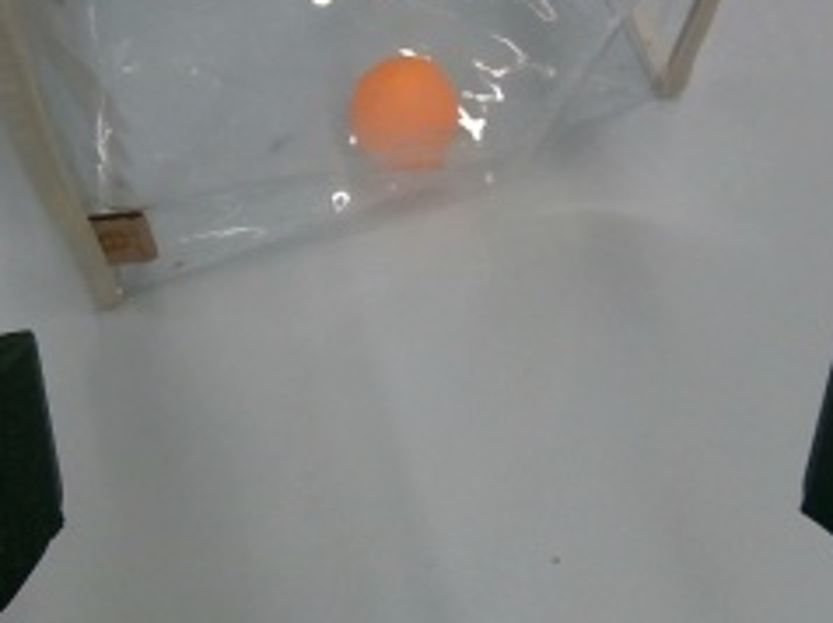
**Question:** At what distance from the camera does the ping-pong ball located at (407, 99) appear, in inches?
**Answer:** 12.0 in

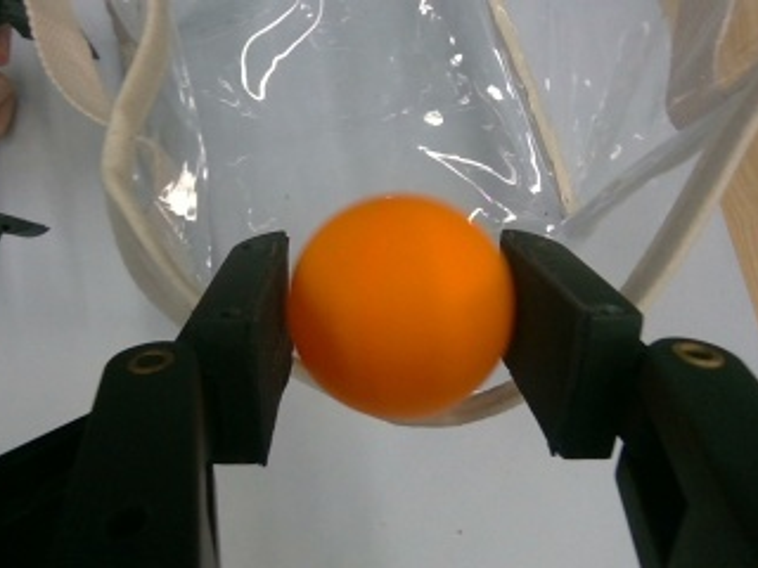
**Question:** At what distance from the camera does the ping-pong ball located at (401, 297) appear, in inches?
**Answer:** 3.3 in

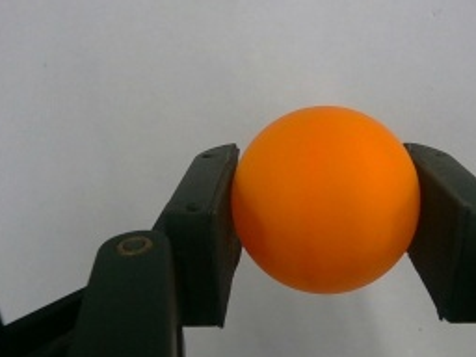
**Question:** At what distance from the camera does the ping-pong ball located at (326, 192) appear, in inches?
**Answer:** 3.3 in

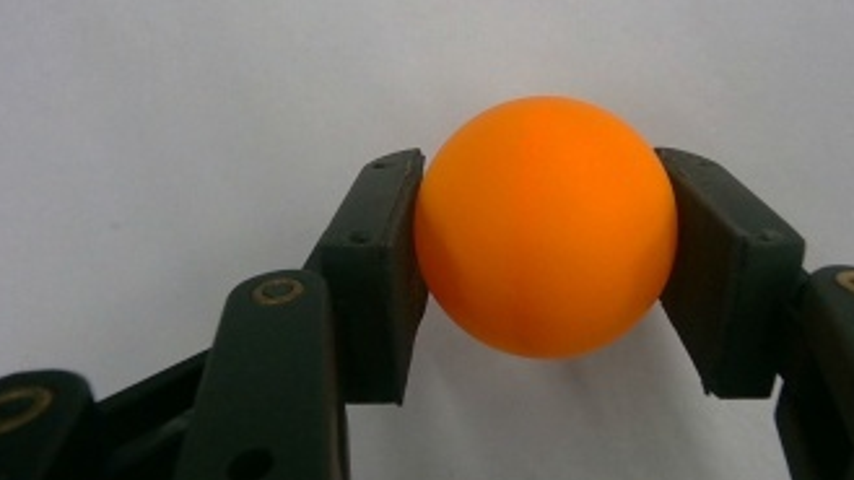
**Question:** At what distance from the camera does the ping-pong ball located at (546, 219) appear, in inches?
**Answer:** 3.3 in

